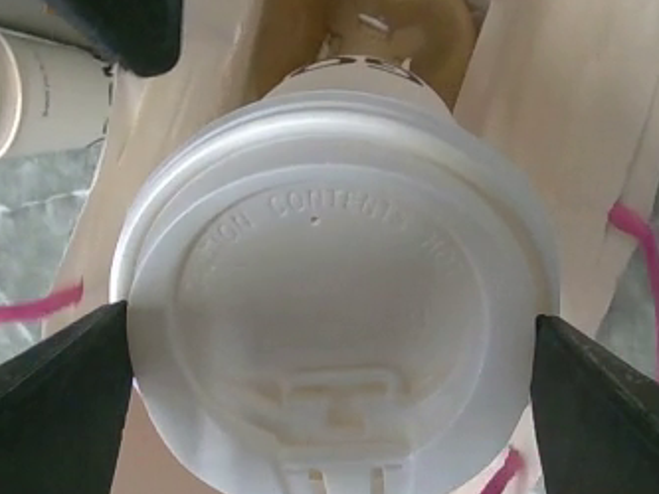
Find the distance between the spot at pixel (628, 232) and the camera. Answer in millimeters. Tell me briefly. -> The camera sees the spot at pixel (628, 232) at a depth of 197 millimeters.
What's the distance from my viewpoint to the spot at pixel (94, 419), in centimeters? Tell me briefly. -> The distance from the camera to the spot at pixel (94, 419) is 12.5 centimeters.
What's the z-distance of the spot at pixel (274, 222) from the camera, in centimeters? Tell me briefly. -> The camera is separated from the spot at pixel (274, 222) by 13.8 centimeters.
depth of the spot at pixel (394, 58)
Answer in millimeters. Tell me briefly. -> The spot at pixel (394, 58) sits 442 millimeters from the camera.
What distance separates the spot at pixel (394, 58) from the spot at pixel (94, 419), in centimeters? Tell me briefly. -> Between the spot at pixel (394, 58) and the spot at pixel (94, 419), the distance is 35.3 centimeters.
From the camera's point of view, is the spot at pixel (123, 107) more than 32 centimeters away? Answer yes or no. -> No
